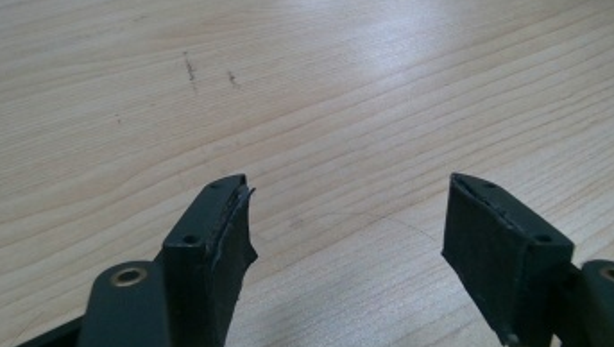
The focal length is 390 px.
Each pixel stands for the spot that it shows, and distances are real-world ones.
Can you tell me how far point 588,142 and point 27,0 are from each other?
0.376 metres

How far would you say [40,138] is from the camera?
20.0cm

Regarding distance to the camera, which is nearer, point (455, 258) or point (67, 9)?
point (455, 258)

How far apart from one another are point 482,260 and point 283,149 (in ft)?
0.377

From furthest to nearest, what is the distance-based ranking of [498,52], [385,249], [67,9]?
[67,9] > [498,52] > [385,249]

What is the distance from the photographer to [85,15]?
27.4cm

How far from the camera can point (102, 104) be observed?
0.213 meters

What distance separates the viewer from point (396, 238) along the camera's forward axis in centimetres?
15.0

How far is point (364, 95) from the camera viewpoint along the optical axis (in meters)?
0.202

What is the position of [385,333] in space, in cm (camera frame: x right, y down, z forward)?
(2.6, 5.4, 12.9)

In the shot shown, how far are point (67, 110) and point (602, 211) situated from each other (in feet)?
0.853

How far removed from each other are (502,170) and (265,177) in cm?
10.3

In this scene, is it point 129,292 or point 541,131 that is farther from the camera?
point 541,131

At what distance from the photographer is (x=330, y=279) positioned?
0.465ft

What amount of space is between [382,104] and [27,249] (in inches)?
6.75

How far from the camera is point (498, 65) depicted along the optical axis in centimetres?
20.9

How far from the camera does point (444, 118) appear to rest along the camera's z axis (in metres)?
0.187

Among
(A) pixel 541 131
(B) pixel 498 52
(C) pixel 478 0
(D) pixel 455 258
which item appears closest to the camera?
(D) pixel 455 258

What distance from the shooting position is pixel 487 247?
0.268ft

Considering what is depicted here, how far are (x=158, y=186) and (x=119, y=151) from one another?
0.113 feet

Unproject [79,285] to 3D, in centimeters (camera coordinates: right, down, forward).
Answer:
(-8.7, 4.3, 14.8)

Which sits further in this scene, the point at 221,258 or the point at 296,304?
the point at 296,304

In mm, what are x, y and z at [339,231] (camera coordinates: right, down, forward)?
(13, 23, 154)
